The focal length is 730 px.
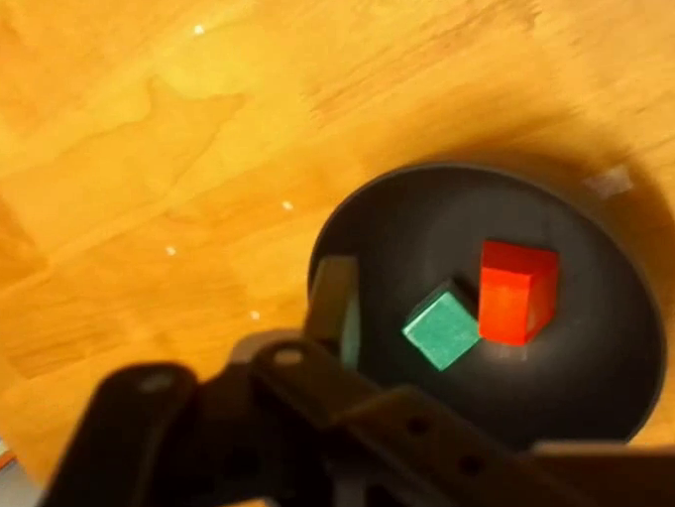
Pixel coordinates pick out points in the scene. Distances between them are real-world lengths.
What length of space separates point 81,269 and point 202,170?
0.151 m

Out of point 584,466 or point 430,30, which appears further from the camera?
point 430,30

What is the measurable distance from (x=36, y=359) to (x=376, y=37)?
0.421 meters

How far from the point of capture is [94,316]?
56.1cm

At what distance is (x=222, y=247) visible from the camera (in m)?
0.468

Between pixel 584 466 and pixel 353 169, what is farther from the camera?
pixel 353 169

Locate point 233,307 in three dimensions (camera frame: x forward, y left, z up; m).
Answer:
(0.490, 0.067, -0.035)

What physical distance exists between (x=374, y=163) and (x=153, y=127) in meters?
0.144

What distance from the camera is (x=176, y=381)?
110 millimetres

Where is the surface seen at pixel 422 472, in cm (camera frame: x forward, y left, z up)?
(8.3, -1.0, -2.5)

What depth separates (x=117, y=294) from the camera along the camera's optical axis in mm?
537

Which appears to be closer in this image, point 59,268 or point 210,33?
point 210,33

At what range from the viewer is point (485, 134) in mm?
348

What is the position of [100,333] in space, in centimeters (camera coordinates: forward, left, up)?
(56.8, 17.4, -5.9)

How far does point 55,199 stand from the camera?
518 mm

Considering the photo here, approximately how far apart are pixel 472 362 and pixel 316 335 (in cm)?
29.1

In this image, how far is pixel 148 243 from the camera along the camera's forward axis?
19.57 inches

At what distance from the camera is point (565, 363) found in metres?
0.377

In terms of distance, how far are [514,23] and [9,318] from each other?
1.550ft

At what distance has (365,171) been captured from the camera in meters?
0.391

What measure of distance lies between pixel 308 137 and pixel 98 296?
0.767 ft

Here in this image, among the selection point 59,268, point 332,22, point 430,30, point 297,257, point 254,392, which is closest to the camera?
point 254,392

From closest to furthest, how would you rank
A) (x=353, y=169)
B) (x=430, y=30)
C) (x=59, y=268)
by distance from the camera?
(x=430, y=30), (x=353, y=169), (x=59, y=268)
